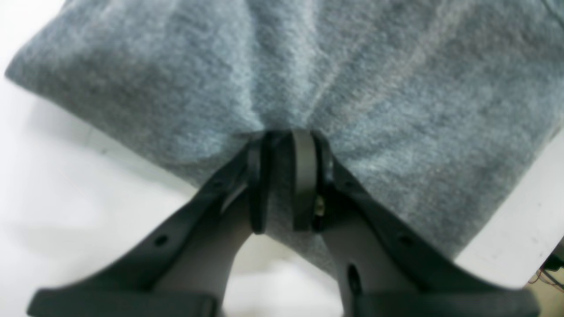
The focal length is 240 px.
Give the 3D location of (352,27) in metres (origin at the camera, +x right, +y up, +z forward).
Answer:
(0.028, 0.057, 0.101)

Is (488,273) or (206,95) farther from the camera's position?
(488,273)

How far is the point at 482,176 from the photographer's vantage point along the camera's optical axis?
0.116m

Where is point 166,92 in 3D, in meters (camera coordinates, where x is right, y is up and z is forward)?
(-0.048, 0.027, 0.095)

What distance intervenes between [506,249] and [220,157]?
0.539 ft

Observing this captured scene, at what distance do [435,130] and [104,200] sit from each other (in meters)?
0.169

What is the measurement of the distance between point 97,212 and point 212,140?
7.9cm

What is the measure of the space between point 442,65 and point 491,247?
0.105m

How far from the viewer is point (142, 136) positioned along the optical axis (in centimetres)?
9.9

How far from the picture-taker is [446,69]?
111mm

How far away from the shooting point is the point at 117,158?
4.56 inches

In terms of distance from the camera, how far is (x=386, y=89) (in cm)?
10.8

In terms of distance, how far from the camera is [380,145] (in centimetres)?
11.3

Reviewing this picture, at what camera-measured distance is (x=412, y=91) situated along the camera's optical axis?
110 mm

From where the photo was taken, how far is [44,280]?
0.140 m

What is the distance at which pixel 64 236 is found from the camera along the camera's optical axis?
0.129 m

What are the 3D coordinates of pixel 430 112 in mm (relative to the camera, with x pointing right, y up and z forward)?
(68, 23, 113)

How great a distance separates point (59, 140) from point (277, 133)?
105 mm

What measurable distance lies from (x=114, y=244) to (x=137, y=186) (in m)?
0.039
